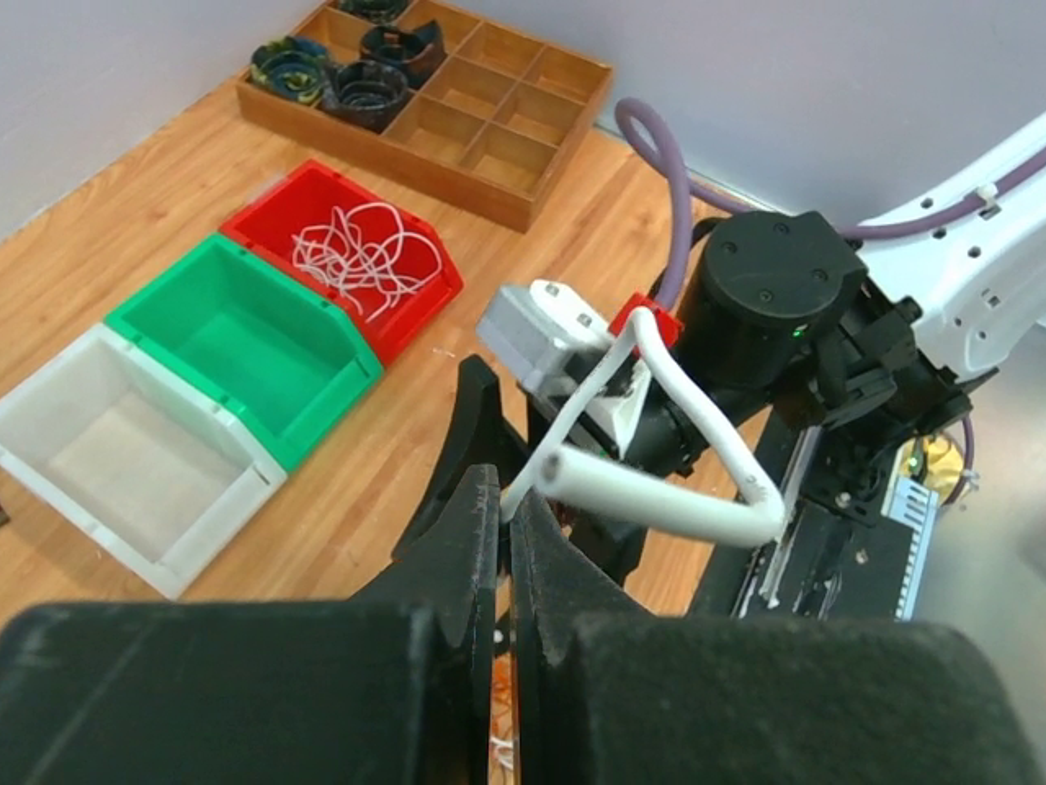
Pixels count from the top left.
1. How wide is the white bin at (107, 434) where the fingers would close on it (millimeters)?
I'd estimate 120 mm.
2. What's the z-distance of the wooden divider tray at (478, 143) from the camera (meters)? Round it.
I'd say 0.76 m.
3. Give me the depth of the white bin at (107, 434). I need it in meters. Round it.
0.57 m.
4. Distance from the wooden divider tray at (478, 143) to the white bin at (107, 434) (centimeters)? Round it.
About 46 cm.
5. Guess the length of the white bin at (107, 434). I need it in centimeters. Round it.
About 19 cm, I think.
